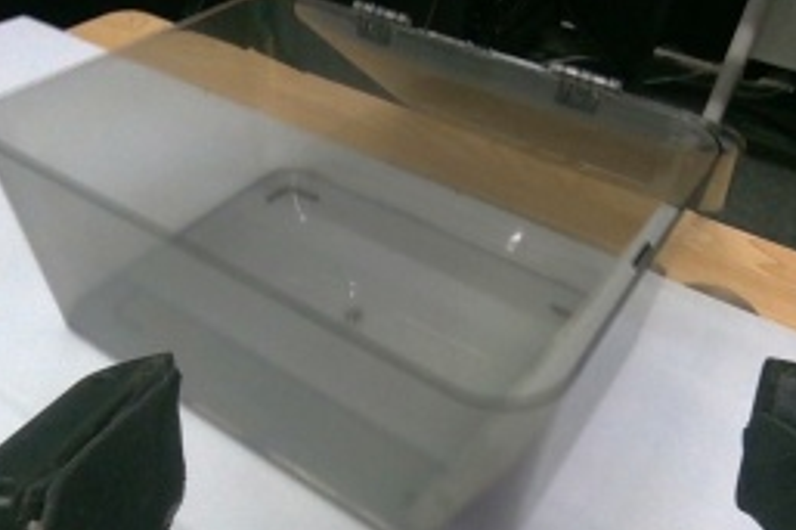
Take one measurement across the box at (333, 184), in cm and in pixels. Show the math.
Real size ≈ 19.5 cm
Edge pixels: (196, 408), (429, 31)
Size in pixels = √((429 - 196)² + (408 - 31)²) = 443 px
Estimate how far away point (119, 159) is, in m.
0.300
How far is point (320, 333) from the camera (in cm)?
18.2
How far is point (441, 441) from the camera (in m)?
0.180
